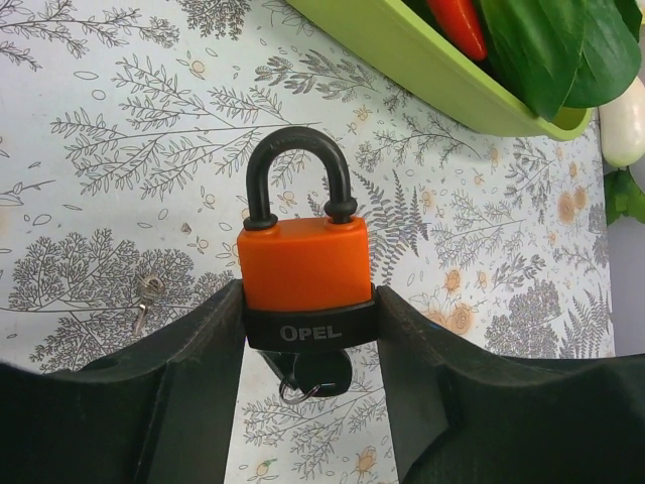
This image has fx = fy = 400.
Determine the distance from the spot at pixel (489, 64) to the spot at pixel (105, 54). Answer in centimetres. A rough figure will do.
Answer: 27 cm
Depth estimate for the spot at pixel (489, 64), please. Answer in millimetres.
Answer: 306 mm
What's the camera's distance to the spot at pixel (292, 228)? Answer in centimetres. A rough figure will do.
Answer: 13 cm
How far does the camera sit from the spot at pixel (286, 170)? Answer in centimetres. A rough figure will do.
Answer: 28 cm
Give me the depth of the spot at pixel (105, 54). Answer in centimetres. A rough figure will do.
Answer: 22 cm
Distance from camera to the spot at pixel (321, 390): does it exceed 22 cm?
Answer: no
